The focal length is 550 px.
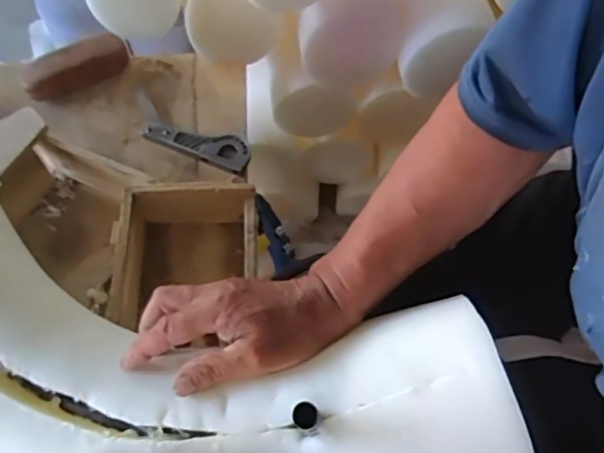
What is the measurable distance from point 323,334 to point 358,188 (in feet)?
2.070

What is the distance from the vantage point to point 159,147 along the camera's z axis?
0.738m

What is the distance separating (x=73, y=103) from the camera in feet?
2.491

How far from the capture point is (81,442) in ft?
1.238

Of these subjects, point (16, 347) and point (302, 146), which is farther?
point (302, 146)

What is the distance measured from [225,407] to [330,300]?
104mm

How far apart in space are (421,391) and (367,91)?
1.914ft

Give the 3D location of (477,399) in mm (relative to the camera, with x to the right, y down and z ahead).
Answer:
(106, 106, 354)

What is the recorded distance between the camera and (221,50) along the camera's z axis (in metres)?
0.770

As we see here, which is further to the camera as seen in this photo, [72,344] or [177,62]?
[177,62]

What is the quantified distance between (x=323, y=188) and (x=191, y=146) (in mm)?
385

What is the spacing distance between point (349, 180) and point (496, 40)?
2.076 feet

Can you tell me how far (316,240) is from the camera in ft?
3.477

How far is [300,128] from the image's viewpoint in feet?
2.891

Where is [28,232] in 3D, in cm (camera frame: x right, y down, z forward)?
(-34.8, 0.7, 67.0)

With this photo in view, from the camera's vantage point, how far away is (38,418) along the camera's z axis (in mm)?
385

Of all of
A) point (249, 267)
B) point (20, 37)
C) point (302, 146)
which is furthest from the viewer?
point (20, 37)

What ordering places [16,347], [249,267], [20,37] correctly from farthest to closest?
[20,37], [249,267], [16,347]

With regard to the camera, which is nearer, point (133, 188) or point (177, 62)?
point (133, 188)

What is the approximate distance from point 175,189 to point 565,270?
0.398 m

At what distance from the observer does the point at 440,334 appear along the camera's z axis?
382mm

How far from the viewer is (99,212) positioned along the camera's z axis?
0.687 meters

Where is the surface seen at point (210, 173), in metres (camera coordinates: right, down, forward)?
(-0.121, -0.070, 0.718)
